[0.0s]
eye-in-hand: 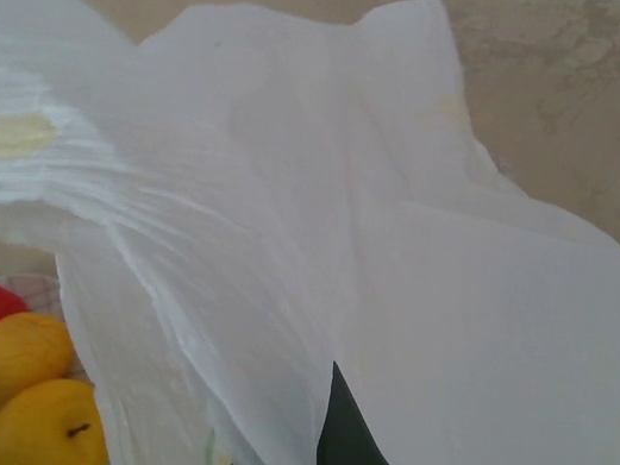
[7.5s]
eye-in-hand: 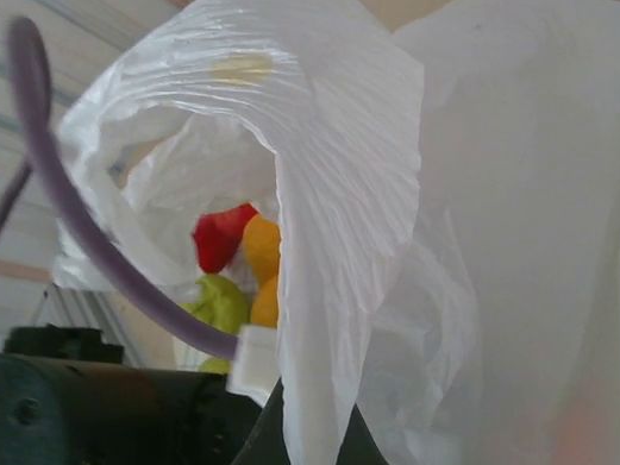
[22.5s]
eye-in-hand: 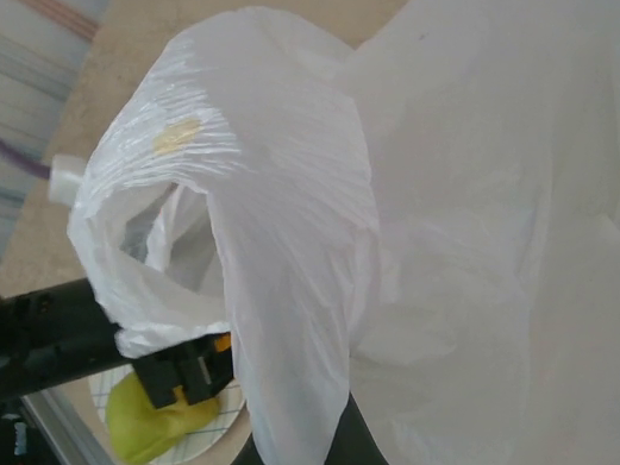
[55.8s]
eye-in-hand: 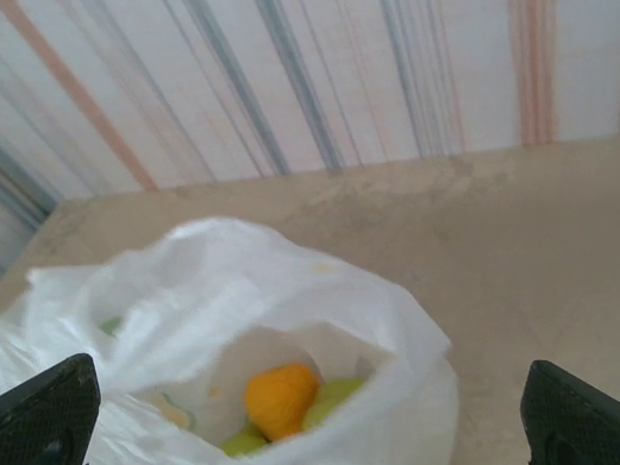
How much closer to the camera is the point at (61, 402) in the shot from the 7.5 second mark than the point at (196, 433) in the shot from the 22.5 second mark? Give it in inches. 10.5 in
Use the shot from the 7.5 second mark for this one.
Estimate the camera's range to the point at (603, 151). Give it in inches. 10.7 in
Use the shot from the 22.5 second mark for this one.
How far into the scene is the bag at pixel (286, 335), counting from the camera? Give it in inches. 3.5 in
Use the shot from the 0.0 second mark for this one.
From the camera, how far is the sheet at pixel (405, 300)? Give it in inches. 12.8 in
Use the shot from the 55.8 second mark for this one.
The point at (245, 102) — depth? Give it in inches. 24.9 in
